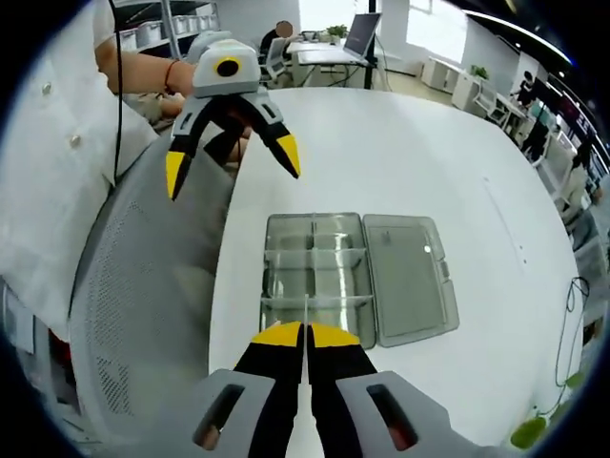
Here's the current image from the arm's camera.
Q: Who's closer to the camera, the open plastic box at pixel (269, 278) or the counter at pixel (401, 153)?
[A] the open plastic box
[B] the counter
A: [A]
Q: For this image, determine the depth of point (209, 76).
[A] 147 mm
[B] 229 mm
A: [A]
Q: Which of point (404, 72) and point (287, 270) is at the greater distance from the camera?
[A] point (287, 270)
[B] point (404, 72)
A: [B]
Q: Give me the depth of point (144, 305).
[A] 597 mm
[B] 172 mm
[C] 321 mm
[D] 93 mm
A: [B]
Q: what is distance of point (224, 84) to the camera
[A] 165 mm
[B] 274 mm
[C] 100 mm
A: [A]
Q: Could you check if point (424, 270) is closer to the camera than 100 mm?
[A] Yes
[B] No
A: [B]
